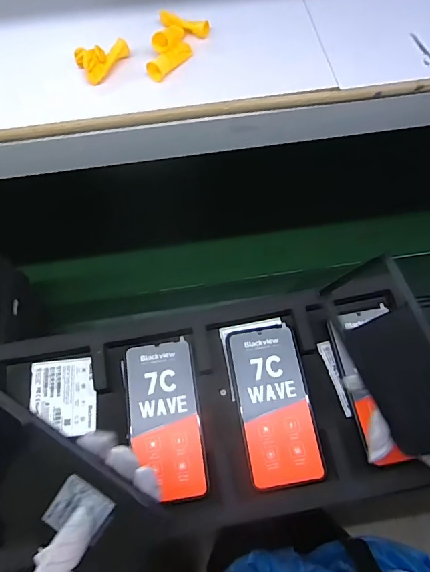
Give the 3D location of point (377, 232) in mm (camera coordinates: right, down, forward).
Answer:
(319, -106, 834)

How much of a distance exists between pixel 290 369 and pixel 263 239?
486 mm

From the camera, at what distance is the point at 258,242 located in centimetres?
91.4

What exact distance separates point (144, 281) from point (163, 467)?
1.815 feet

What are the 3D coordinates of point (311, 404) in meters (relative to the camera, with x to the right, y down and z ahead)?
(0.102, 0.126, 0.450)

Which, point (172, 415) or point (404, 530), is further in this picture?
point (404, 530)

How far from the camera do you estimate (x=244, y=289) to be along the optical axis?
0.789 metres

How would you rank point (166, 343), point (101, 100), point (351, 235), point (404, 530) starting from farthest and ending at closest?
point (404, 530) > point (101, 100) > point (351, 235) > point (166, 343)

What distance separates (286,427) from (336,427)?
51 millimetres

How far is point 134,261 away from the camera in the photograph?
0.923 meters

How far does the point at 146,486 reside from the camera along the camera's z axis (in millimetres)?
289

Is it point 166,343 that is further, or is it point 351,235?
point 351,235

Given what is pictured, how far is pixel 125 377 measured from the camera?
0.470 m

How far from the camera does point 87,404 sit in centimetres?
46.9

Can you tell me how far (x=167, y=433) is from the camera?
17.48 inches

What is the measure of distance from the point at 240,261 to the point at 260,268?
46 mm

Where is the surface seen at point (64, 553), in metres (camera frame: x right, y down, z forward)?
(-0.100, 0.177, 0.281)

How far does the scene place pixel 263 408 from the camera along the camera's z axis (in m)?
0.450

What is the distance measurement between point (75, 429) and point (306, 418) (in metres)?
0.248

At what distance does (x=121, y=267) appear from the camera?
36.19 inches

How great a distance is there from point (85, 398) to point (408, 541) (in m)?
1.295

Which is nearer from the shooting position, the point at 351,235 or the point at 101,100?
the point at 351,235

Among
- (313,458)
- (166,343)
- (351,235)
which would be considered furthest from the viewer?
(351,235)
